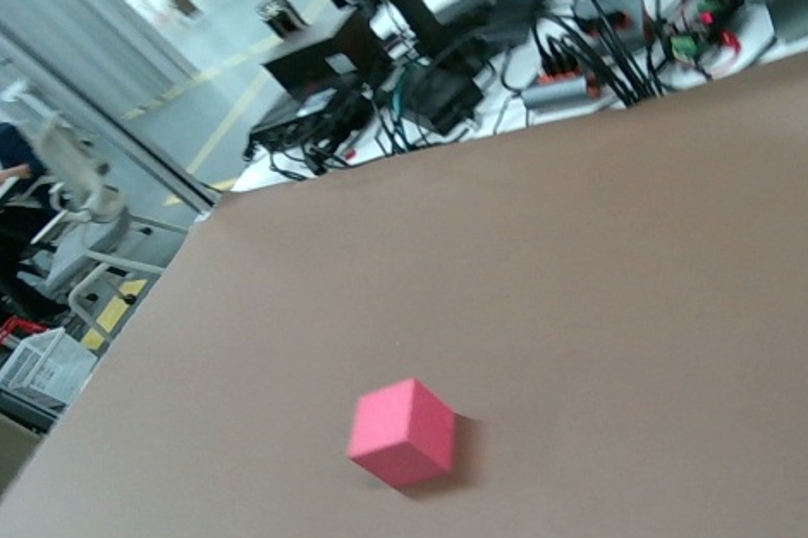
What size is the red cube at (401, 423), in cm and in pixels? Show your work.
True span ≈ 9.0 cm
Opposite edges: (398, 487), (404, 381)
Span in pixels = √((404 − 398)² + (487 − 381)²) = 106 px
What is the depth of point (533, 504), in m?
0.479
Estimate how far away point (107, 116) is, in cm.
109.2
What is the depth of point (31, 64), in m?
1.011
